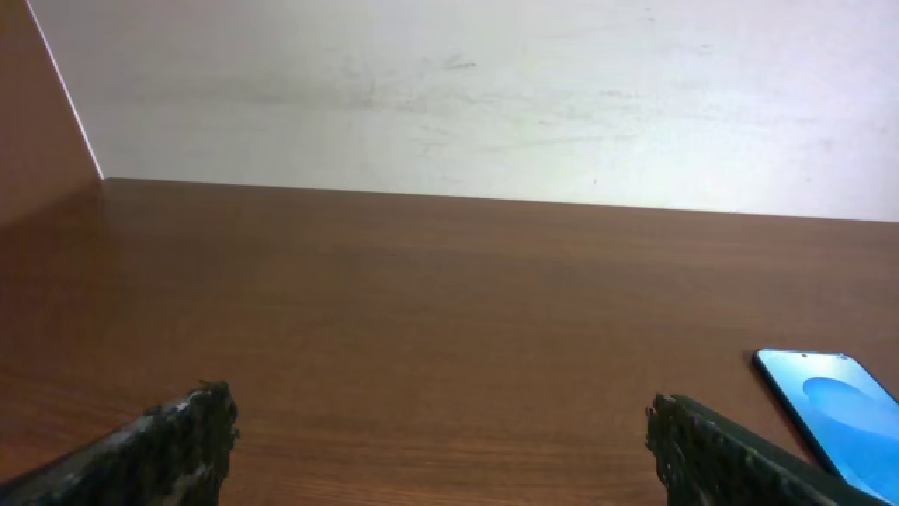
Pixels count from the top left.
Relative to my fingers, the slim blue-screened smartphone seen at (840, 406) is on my right.
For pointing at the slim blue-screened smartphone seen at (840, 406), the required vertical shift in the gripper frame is down.
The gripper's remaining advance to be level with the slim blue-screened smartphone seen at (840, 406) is 16.1 centimetres.
